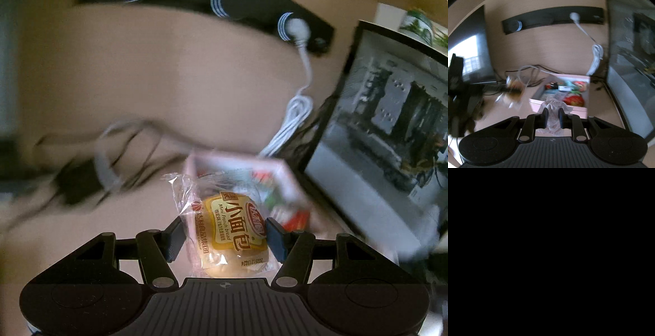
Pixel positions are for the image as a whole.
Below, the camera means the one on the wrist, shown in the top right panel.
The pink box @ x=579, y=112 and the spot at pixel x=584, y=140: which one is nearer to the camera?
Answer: the spot at pixel x=584, y=140
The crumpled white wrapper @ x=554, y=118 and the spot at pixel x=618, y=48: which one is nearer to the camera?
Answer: the crumpled white wrapper @ x=554, y=118
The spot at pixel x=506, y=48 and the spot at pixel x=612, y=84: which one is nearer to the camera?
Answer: the spot at pixel x=612, y=84
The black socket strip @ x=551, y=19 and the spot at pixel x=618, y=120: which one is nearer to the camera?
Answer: the spot at pixel x=618, y=120
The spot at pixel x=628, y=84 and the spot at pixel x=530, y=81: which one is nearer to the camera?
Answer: the spot at pixel x=628, y=84
